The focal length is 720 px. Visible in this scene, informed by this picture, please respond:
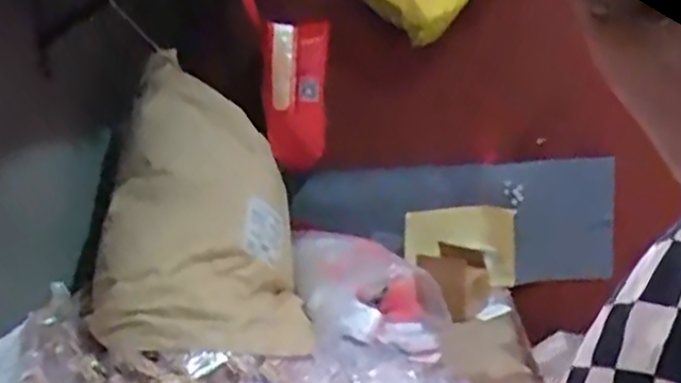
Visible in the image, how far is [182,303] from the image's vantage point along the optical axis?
3.991 ft

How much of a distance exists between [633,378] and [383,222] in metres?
1.48

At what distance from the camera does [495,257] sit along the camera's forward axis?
1815mm

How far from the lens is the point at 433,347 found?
1441 mm

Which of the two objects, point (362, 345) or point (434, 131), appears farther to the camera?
point (434, 131)

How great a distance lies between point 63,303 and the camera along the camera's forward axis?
137.6cm

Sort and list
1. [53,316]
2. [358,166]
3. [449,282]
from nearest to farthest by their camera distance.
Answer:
[53,316]
[449,282]
[358,166]

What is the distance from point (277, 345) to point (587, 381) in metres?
1.11

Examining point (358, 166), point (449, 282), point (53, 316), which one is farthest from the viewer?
point (358, 166)

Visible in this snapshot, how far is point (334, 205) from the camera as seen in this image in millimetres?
1706

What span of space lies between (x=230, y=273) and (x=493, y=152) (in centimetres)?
84.1

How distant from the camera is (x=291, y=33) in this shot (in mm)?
1688

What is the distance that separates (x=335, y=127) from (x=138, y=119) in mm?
476

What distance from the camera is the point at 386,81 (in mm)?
1808

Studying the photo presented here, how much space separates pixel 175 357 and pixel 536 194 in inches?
41.31

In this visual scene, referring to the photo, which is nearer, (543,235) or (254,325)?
(254,325)

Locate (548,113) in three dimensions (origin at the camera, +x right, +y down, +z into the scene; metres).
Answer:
(0.533, -0.200, 1.853)

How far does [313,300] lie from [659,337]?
1.21 metres

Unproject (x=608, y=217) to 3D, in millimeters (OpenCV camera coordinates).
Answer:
(693, 67, 1873)

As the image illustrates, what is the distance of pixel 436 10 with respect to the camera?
5.665ft

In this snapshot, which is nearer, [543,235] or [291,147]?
[291,147]

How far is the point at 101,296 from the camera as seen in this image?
1278mm

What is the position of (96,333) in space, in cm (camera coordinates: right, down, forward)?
(-41.0, 23.8, 121.3)
